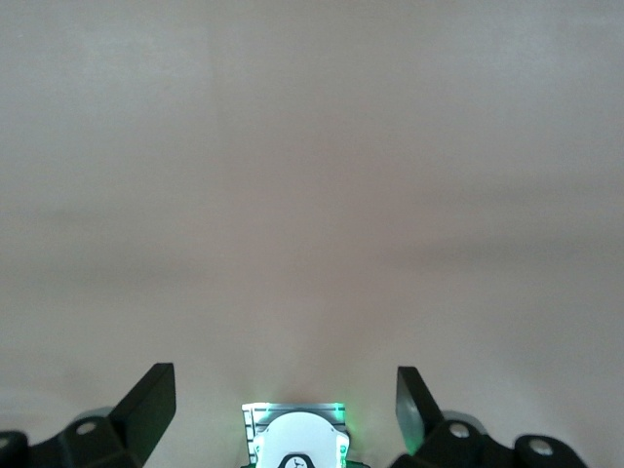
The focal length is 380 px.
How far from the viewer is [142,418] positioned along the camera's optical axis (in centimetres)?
12.2

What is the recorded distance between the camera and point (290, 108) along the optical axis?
53.8cm

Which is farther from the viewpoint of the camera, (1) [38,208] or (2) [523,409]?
(2) [523,409]

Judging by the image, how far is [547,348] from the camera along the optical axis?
658 mm

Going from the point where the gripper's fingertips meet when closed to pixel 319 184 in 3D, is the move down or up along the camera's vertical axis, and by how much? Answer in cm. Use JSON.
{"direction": "up", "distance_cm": 13.7}

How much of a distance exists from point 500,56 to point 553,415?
25.53 inches

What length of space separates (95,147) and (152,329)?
12.58 inches

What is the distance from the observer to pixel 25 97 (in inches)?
21.43

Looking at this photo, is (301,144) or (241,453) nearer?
(301,144)

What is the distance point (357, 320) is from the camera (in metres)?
0.650

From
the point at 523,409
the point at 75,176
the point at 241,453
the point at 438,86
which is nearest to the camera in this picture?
the point at 438,86

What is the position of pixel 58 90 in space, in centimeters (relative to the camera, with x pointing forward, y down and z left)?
(53.9, -21.0, 36.9)

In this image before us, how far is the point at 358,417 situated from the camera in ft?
2.367

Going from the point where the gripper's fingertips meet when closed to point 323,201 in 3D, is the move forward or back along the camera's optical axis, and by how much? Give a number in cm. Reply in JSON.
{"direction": "forward", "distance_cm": 41.7}

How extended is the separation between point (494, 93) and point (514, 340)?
417mm

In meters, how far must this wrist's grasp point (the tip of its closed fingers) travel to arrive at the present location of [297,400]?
0.604

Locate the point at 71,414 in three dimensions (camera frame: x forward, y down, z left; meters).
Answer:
(0.739, 0.355, 0.480)

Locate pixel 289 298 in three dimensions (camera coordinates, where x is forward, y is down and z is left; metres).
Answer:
(0.639, 0.107, 0.043)

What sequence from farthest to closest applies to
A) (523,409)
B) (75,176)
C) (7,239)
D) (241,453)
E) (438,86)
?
(241,453) > (523,409) > (7,239) > (75,176) > (438,86)

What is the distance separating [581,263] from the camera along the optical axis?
60.4 cm

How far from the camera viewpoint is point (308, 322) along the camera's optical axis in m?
0.654

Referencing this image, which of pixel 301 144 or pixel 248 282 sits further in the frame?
pixel 248 282

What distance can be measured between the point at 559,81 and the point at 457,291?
0.340m

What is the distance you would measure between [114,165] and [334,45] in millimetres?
371

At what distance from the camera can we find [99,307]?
25.85 inches

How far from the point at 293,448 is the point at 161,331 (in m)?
0.311

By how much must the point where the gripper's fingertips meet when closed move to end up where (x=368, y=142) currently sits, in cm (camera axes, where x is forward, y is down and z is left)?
(38.8, -19.5, -8.9)
